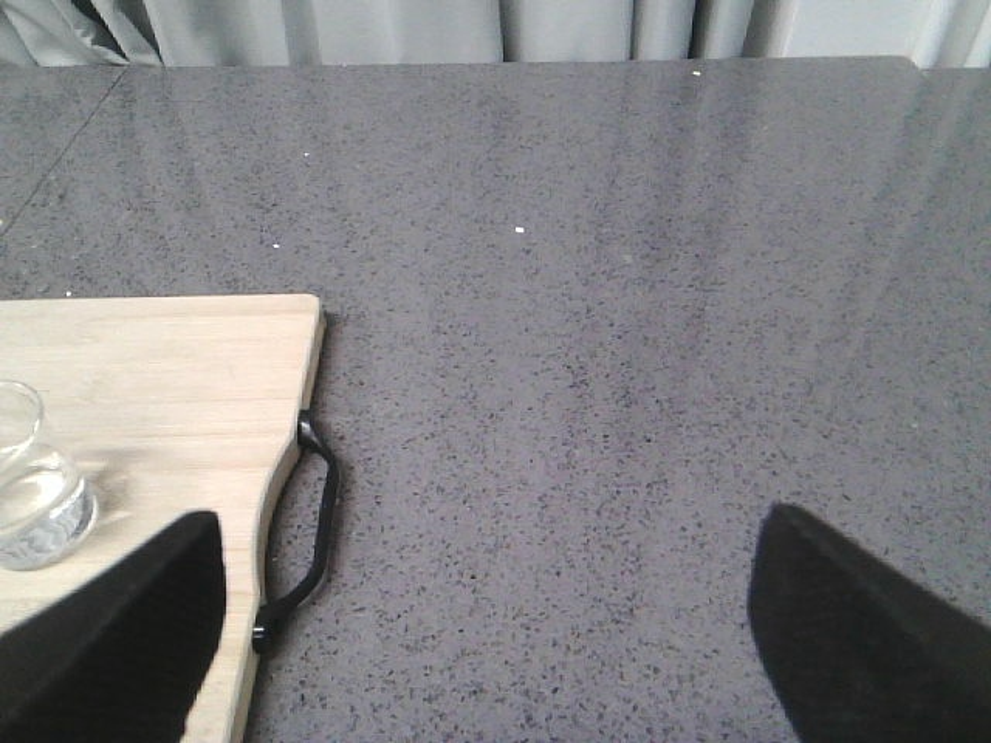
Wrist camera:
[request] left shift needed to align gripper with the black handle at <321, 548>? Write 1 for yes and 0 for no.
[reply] 1
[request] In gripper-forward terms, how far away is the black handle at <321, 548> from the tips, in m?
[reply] about 0.164 metres
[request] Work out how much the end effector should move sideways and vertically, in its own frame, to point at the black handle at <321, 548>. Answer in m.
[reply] 0.072 metres to the left, 0.111 metres down
